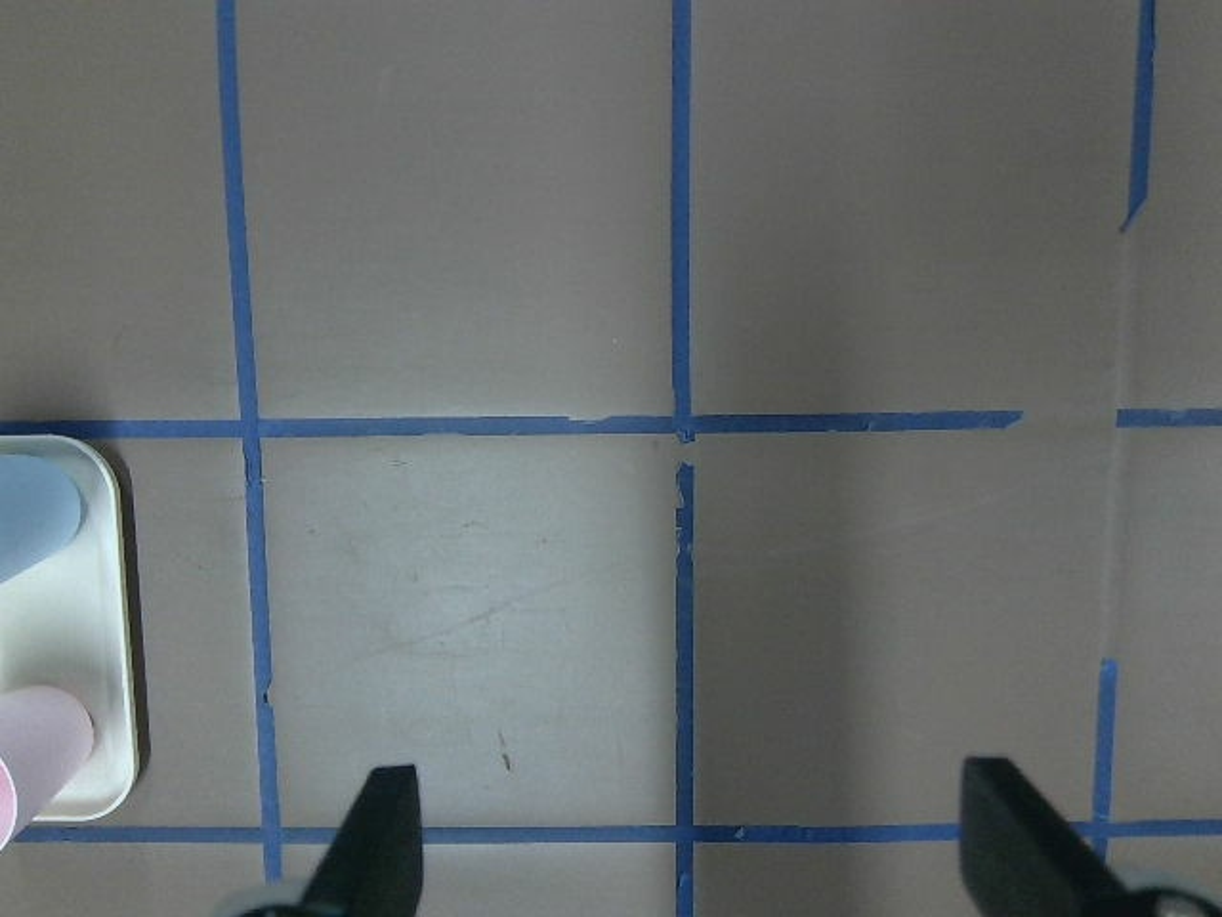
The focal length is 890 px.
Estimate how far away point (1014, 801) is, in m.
0.128
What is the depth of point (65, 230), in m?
0.482
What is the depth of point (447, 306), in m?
0.484
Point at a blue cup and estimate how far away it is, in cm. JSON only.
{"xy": [29, 518], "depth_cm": 44.3}
